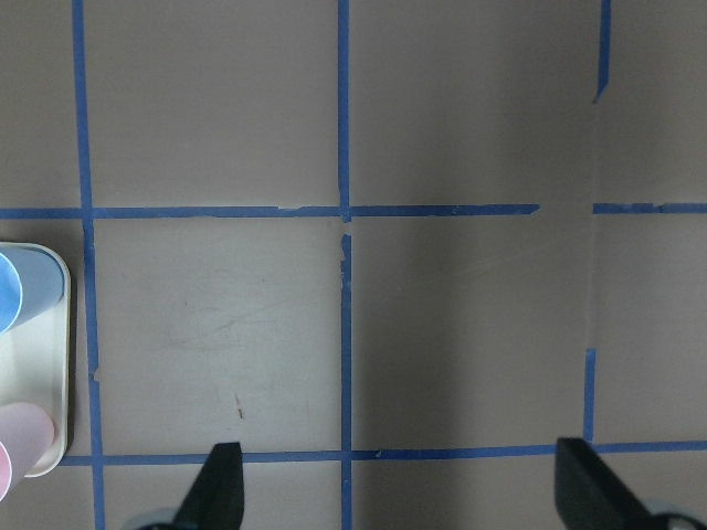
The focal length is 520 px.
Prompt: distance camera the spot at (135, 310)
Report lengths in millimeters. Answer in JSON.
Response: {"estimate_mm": 485}

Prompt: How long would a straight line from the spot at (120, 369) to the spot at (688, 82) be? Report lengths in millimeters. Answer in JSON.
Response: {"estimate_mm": 599}

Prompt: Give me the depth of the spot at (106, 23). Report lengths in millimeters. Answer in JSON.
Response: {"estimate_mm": 454}

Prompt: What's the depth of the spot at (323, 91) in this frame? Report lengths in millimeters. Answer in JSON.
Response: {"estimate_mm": 468}

